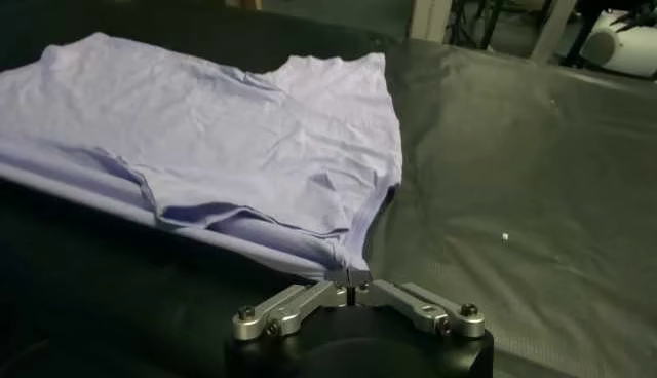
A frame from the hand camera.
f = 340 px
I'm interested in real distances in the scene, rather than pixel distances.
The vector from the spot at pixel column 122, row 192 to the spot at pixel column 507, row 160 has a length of 396 mm.
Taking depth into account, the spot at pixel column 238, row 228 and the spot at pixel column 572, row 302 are 274 mm apart.
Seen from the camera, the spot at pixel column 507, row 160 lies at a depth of 383 mm.
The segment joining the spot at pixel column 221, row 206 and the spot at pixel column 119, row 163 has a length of 117 mm.
